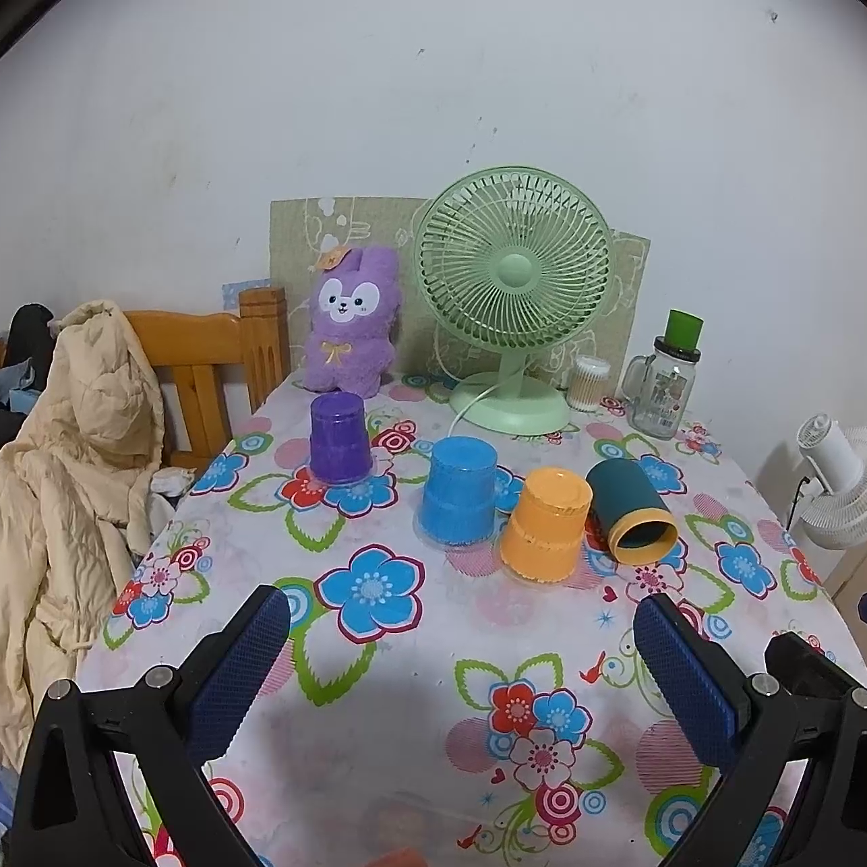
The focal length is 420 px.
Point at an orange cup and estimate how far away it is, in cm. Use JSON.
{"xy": [542, 536], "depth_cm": 30.4}
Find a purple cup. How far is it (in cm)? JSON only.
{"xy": [340, 448], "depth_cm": 39.0}
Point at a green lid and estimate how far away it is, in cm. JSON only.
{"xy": [684, 327], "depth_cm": 49.2}
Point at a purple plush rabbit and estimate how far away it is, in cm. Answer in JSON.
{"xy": [354, 305], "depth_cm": 52.7}
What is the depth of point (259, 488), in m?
0.394
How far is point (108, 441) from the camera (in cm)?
48.2
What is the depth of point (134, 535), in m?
0.433
